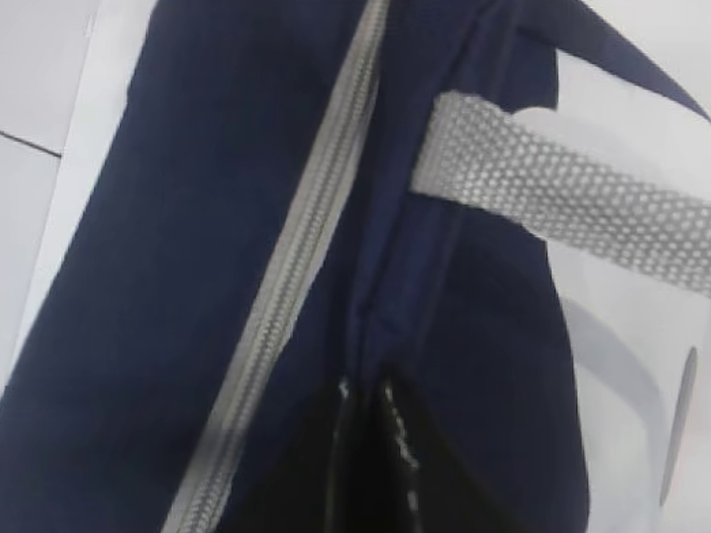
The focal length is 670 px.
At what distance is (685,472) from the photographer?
25.1cm

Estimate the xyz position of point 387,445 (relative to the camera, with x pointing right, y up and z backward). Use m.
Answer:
(0.005, -0.025, -0.096)

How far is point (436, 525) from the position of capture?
0.245 ft

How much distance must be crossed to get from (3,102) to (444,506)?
0.417m

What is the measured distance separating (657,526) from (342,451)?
0.677ft

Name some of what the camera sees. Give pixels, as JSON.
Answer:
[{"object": "blue lunch bag", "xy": [190, 292]}, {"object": "shut grey zipper", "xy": [311, 222]}, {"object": "grey handle", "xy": [598, 201]}]

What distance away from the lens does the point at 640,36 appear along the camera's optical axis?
11.65 inches

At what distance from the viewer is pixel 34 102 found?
0.416 meters

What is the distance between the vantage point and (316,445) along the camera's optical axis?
0.306ft

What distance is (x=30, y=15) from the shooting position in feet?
1.313

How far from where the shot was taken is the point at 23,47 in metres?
0.404

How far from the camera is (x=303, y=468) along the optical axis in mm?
87

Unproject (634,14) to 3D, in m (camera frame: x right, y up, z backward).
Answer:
(0.125, 0.113, -0.301)

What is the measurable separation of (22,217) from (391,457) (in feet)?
1.362
